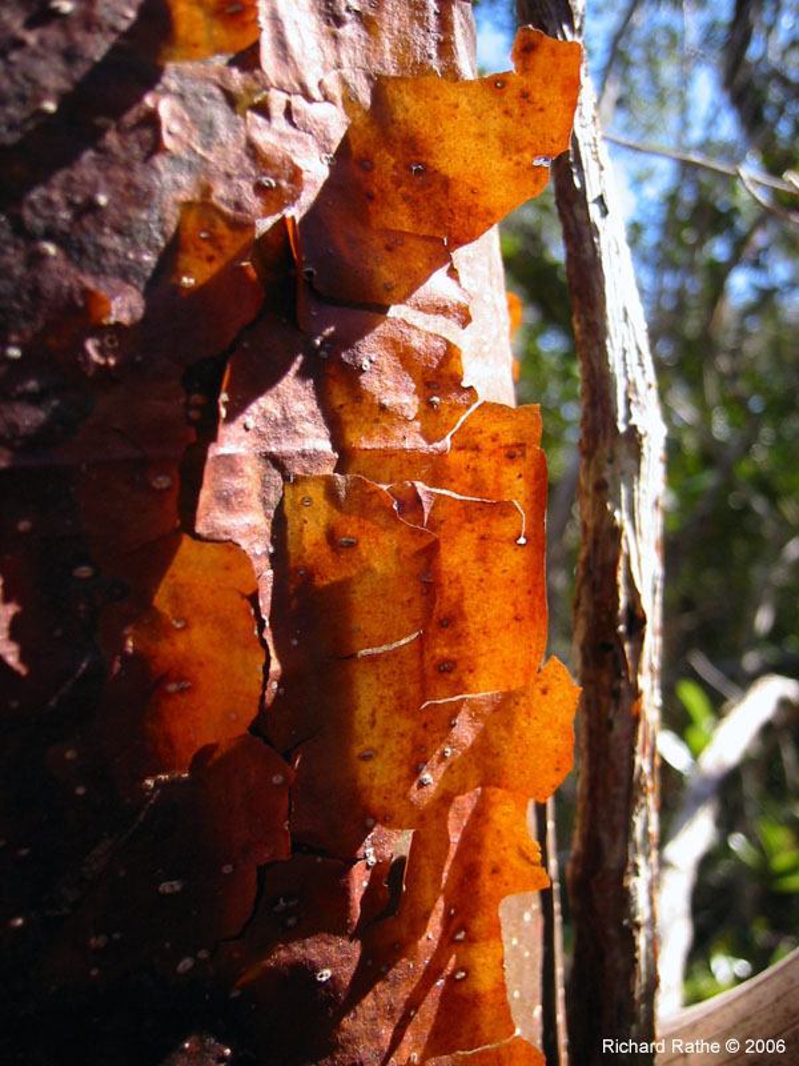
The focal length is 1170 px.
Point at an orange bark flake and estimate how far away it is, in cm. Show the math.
Location: (465, 141)
Endpoints: (364, 197), (577, 80)
Apparent size = √((577 - 364)² + (197 - 80)²) = 243 px
Physical size ≈ 6.0 cm
Depth = focal length · physical size / apparent size = 1170 · 6.0 / 243 = 28.9 cm
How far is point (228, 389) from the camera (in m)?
0.27
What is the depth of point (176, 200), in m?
0.27
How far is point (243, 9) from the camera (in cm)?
27.0
